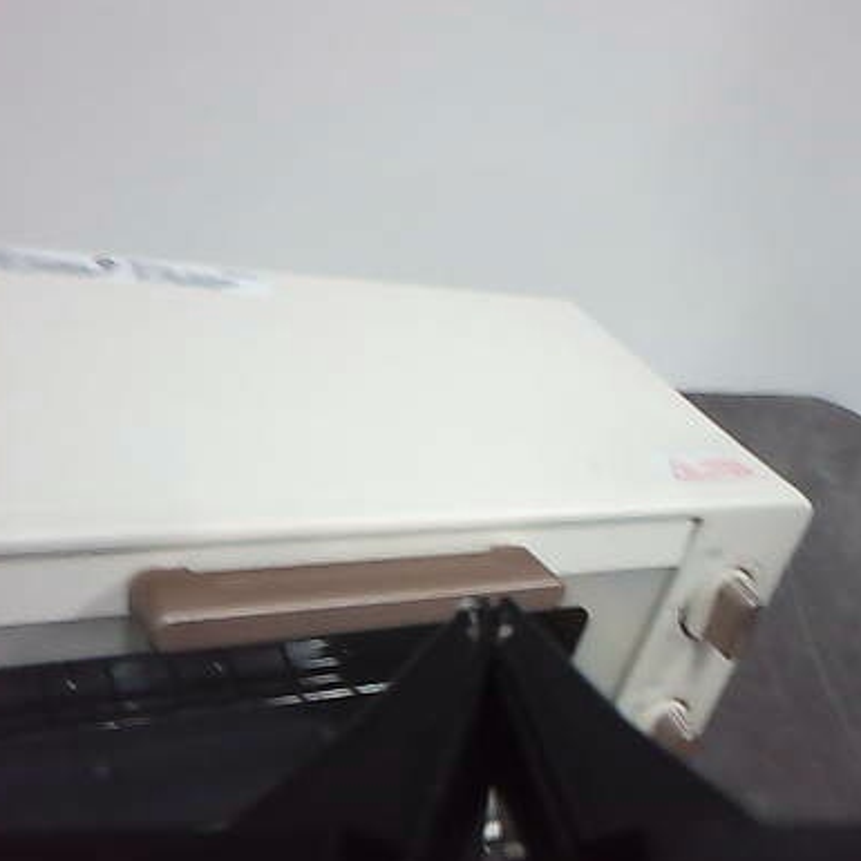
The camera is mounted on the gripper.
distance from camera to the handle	29.3 centimetres
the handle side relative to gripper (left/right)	left
